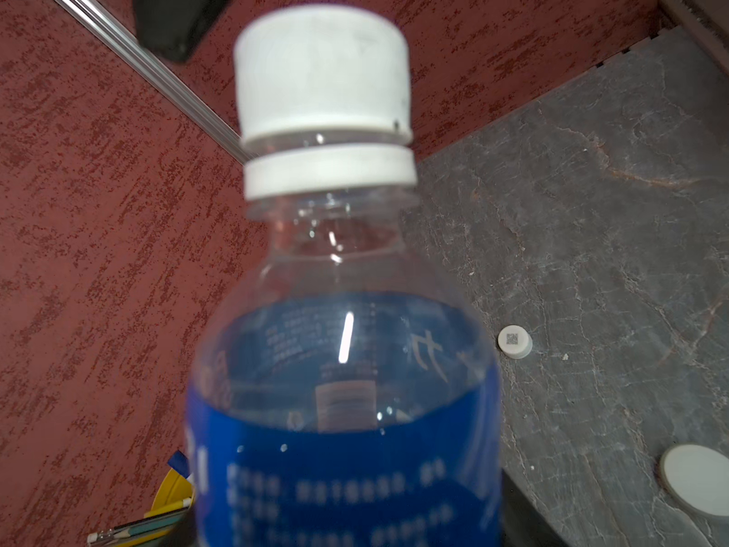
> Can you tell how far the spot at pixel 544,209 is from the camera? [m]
Approximately 0.381 m
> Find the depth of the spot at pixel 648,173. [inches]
Approximately 12.8 in
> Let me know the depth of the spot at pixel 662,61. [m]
Approximately 0.378 m
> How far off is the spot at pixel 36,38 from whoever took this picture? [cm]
Approximately 47.6 cm
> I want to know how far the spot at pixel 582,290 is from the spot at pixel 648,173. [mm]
Approximately 138 mm
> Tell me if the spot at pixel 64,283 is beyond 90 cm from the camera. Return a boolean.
False
